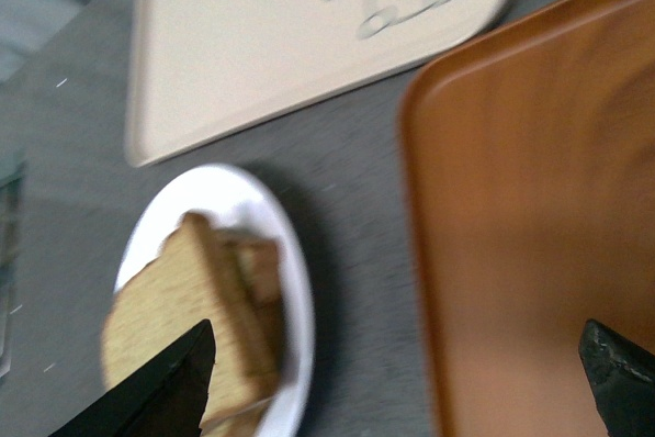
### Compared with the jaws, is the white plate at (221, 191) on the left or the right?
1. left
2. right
1

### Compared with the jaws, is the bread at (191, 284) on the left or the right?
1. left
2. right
1

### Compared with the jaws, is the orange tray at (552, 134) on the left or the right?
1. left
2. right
2

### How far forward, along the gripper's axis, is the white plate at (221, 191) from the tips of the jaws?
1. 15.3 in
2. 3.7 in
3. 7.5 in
3

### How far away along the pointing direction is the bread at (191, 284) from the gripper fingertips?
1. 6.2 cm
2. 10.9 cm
2

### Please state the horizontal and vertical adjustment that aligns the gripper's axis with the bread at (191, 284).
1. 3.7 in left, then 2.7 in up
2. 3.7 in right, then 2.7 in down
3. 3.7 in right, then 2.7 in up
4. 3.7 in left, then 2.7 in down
4

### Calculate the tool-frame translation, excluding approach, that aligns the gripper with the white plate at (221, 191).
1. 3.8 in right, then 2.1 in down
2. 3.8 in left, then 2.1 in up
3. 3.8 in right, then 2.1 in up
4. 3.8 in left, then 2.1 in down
4

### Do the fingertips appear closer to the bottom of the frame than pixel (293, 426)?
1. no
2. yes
1

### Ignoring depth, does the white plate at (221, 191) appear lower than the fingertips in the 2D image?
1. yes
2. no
2

